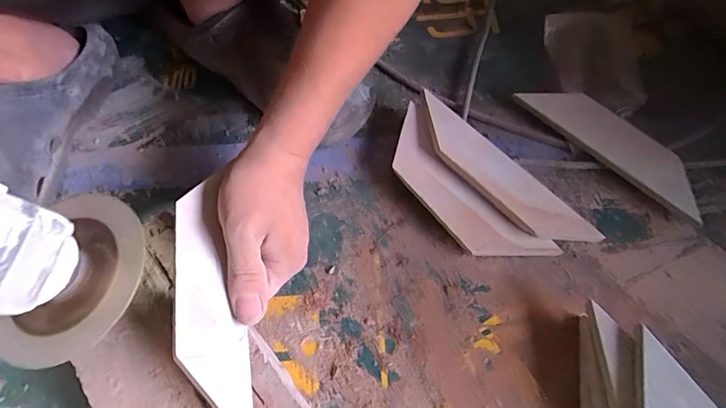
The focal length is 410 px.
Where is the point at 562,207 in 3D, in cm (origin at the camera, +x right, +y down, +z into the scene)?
(16.7, 0.3, 34.1)

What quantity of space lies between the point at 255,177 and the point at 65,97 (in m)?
0.246

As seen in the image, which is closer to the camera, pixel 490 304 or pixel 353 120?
pixel 490 304

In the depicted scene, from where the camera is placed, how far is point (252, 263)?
264 mm

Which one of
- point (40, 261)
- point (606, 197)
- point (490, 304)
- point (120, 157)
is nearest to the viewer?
point (40, 261)

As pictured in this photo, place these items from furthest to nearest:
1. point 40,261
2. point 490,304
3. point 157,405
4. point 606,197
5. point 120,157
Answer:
point 120,157 > point 606,197 > point 490,304 > point 157,405 > point 40,261

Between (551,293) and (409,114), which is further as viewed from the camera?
(409,114)

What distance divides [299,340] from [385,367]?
0.228ft

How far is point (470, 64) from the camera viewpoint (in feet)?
1.387

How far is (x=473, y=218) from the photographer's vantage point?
338mm

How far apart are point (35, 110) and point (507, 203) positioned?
0.413 meters

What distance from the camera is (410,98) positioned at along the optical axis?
1.354 ft

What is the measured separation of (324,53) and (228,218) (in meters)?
0.128

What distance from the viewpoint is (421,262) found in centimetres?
34.0

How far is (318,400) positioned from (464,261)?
0.156 meters

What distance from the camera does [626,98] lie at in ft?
1.312

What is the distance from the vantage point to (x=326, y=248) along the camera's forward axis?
35.0cm

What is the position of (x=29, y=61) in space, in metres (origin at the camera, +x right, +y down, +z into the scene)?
(-0.284, -0.122, 0.346)

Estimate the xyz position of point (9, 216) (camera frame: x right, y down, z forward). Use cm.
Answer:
(-16.1, 0.6, 18.5)

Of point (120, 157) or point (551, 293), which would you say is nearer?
point (551, 293)

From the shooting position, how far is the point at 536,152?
376 mm

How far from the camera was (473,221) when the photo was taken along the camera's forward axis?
13.24 inches

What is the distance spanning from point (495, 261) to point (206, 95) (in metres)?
0.332
